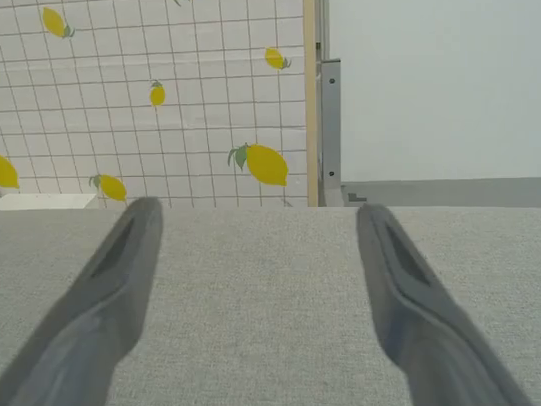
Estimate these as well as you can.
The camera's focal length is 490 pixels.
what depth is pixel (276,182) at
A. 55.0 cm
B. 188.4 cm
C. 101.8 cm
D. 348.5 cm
C

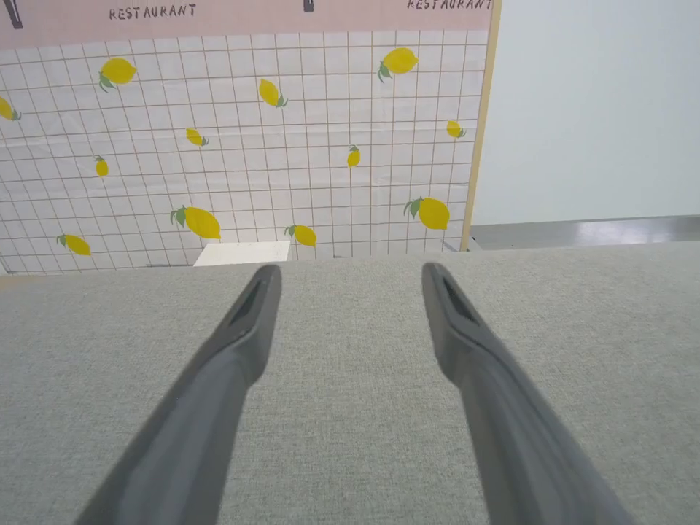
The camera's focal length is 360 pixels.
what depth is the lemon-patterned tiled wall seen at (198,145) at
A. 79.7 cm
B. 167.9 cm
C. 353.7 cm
A

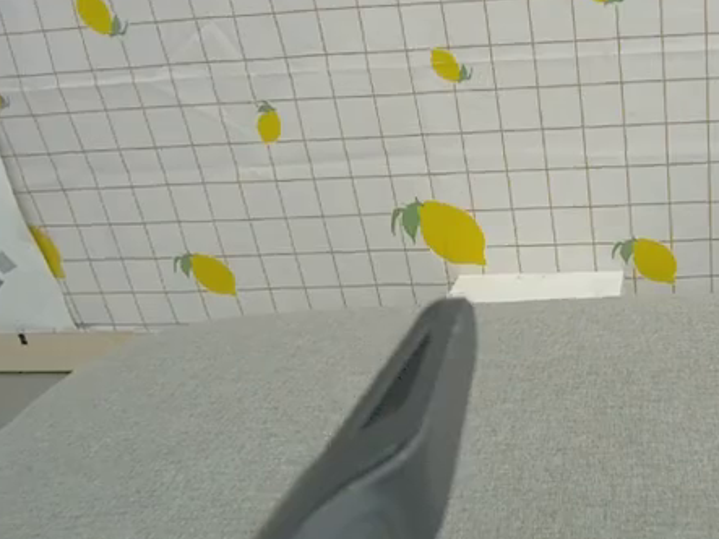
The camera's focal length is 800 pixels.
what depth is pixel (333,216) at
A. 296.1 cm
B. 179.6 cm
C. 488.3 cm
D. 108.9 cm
D

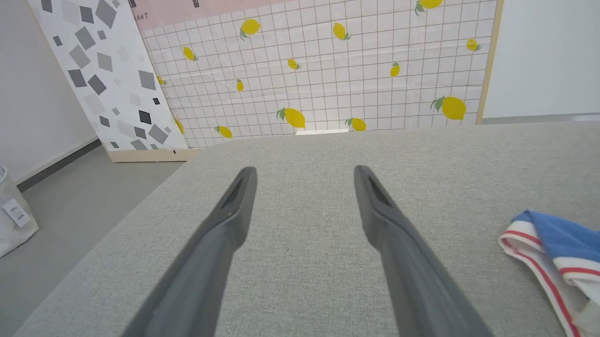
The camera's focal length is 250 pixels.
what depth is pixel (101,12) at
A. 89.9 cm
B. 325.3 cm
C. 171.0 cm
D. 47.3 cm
A

